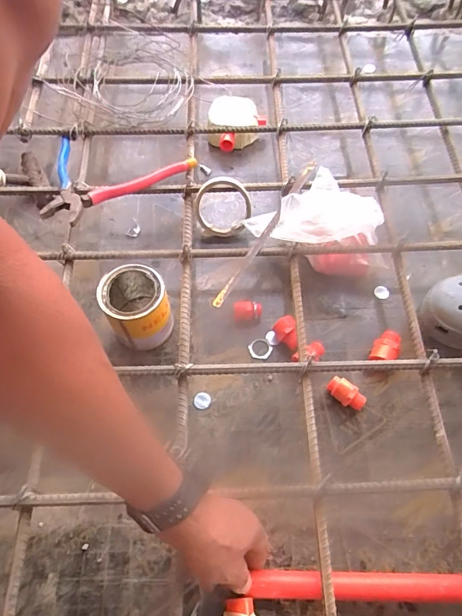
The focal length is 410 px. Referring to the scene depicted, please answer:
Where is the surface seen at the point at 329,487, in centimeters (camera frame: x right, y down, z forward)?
(10.6, 19.5, 44.3)

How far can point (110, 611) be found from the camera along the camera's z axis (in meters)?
0.440

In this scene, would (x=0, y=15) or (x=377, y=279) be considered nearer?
(x=0, y=15)

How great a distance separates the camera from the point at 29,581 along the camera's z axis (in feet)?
1.476

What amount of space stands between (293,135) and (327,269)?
30.7cm

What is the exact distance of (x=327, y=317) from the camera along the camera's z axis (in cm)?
61.3

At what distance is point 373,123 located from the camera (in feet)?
2.357

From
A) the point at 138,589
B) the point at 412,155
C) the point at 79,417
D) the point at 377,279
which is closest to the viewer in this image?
the point at 79,417

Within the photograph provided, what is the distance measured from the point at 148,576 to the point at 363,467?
0.936 ft

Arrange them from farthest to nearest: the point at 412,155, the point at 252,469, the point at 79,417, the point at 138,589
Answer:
the point at 412,155 > the point at 252,469 > the point at 138,589 > the point at 79,417

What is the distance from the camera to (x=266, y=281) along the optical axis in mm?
667

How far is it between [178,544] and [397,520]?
0.917 ft

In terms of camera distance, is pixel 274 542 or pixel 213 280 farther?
pixel 213 280

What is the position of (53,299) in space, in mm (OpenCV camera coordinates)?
(-110, -5, 256)

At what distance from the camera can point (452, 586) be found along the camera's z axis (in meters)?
0.416

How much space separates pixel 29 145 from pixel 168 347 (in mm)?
464

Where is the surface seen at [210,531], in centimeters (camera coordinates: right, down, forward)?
(-1.8, 18.9, 34.5)

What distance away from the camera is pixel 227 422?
0.541 m

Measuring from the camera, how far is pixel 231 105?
0.783 meters

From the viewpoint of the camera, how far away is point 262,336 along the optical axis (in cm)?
60.1

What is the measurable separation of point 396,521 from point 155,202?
59.2cm

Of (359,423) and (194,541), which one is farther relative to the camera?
(359,423)

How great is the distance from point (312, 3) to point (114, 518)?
3.774ft
